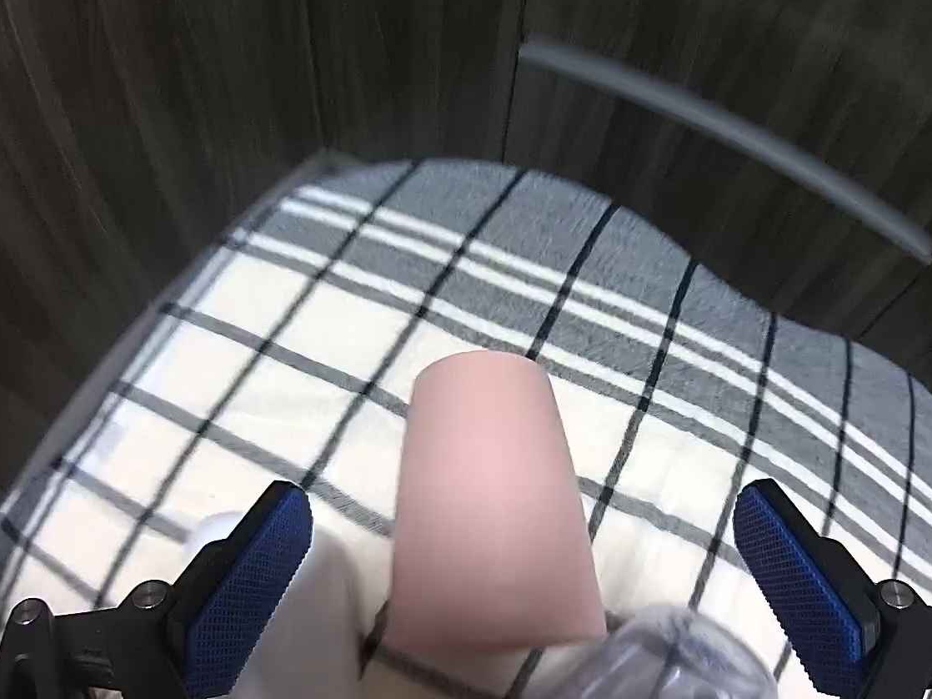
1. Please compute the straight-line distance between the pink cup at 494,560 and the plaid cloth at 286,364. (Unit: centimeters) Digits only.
15.6
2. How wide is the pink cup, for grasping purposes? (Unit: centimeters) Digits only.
6.2
